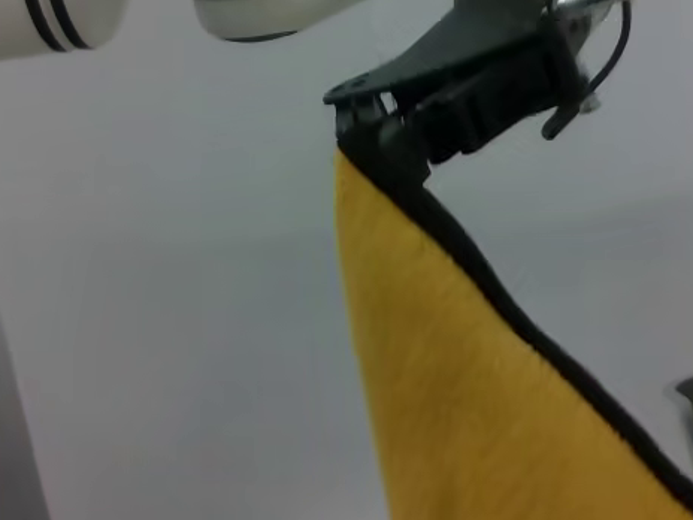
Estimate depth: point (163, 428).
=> It's roughly 88 cm from the lens.
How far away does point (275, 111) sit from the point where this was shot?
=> Looks like 87 cm.
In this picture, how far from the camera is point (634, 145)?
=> Point (634, 145) sits about 87 cm away.
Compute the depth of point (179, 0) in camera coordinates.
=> Roughly 86 cm.
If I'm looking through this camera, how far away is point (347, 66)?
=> It's roughly 87 cm from the lens.
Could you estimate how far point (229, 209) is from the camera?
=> The depth is 87 cm.
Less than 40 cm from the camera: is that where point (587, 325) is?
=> no
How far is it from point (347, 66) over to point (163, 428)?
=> Roughly 39 cm.
